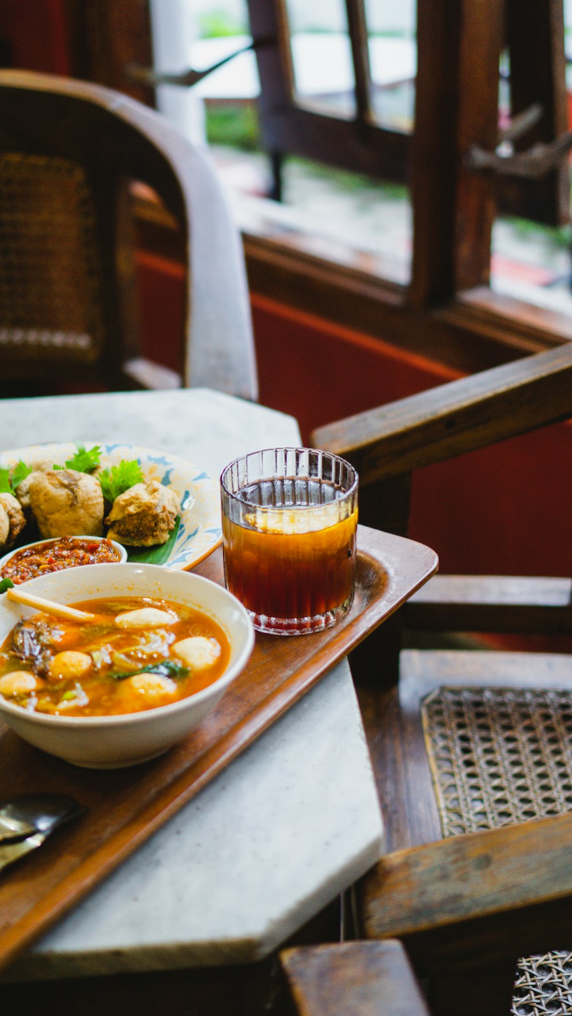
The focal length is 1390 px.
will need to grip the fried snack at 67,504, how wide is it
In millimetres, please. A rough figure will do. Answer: ~43 millimeters
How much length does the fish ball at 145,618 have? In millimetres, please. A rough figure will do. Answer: ~31 millimeters
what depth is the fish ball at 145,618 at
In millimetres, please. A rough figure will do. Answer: ~710 millimeters
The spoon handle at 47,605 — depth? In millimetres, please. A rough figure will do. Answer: ~708 millimeters
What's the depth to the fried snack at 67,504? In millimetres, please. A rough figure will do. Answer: ~831 millimeters
